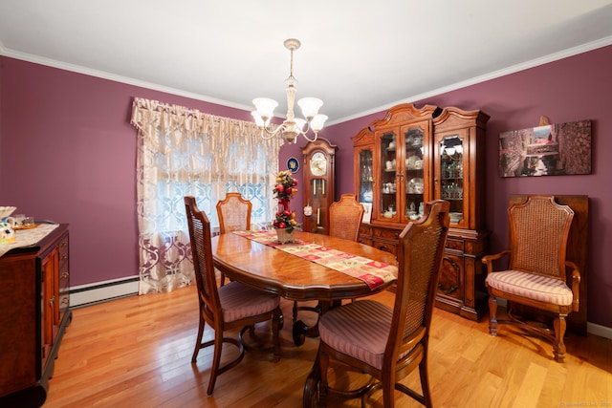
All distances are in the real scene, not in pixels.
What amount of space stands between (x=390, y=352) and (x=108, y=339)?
224cm

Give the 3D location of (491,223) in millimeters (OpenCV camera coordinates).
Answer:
(1947, 201, 2648)

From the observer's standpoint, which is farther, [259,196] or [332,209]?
[259,196]

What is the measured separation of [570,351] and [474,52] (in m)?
2.52

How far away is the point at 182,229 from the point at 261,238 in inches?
57.4

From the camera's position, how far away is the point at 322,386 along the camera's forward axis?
131 cm

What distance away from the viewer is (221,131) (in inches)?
131

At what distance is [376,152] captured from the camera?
320cm

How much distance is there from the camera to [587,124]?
2.09 metres

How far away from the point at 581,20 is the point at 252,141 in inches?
131

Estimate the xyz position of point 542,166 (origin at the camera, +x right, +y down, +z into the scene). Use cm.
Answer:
(217, -34, 231)

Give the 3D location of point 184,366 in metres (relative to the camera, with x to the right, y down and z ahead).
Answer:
(-0.84, 1.12, 1.73)

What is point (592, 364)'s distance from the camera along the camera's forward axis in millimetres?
1745

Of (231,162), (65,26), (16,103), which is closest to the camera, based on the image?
(65,26)

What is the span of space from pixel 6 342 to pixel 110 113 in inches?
89.8

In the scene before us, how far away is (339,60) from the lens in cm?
235

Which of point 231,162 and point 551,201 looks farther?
point 231,162

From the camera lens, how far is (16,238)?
1534 millimetres

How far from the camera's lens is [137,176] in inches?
113

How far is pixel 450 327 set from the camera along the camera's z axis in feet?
7.39

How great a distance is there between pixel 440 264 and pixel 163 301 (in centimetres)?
279

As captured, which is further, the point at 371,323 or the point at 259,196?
the point at 259,196

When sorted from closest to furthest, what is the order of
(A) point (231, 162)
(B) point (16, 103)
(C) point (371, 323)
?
(C) point (371, 323), (B) point (16, 103), (A) point (231, 162)
